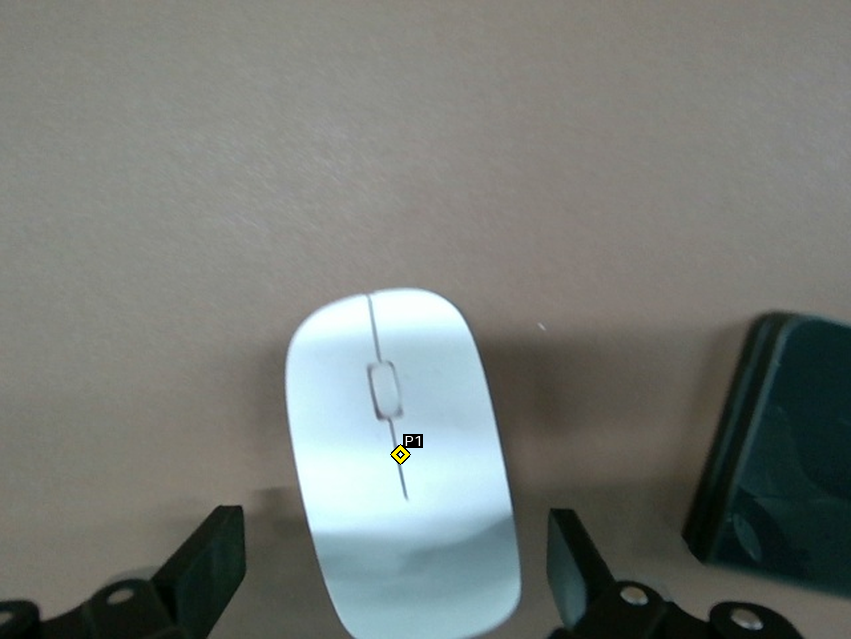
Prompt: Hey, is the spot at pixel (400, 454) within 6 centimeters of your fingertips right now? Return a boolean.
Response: True

